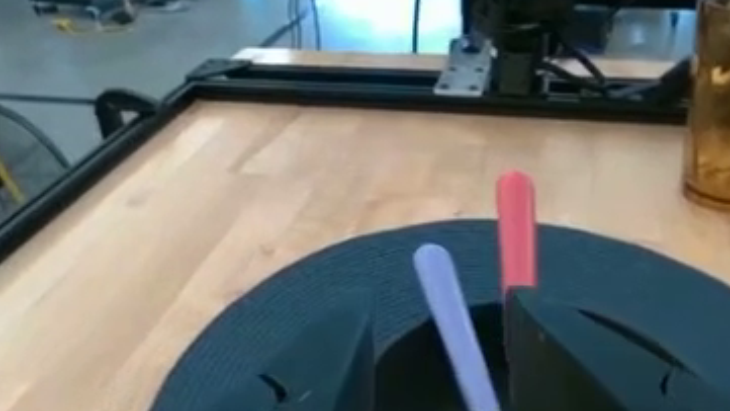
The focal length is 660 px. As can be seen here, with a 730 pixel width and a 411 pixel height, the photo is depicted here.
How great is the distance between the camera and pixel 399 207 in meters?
0.543

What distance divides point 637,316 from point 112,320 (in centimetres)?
34.3

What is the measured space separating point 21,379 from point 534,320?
0.401 metres

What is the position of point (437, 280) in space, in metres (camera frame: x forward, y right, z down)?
(0.310, 0.034, 0.035)

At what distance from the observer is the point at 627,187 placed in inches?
21.53

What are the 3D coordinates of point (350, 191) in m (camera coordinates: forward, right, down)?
(0.571, -0.012, -0.013)

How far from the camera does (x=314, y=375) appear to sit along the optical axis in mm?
73

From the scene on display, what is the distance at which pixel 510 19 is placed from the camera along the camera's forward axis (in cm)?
63.7

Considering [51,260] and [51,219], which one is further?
[51,219]

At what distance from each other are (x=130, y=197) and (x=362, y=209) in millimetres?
213

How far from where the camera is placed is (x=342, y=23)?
3.238 meters

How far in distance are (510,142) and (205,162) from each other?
29.5 cm

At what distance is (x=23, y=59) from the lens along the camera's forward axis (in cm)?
364.1

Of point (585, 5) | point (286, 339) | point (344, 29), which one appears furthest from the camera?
point (344, 29)

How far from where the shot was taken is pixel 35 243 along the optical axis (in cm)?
53.2

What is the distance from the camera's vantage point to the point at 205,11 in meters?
4.286

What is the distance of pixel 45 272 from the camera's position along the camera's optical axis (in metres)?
0.497

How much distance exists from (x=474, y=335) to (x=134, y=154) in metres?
0.468

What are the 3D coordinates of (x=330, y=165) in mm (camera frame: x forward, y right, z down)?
(615, -32, -38)

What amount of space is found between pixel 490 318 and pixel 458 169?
0.961ft

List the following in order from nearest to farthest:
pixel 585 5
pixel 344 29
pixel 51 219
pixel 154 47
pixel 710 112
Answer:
pixel 710 112 < pixel 51 219 < pixel 585 5 < pixel 344 29 < pixel 154 47

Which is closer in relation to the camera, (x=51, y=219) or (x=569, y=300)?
(x=569, y=300)

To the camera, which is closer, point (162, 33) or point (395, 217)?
point (395, 217)
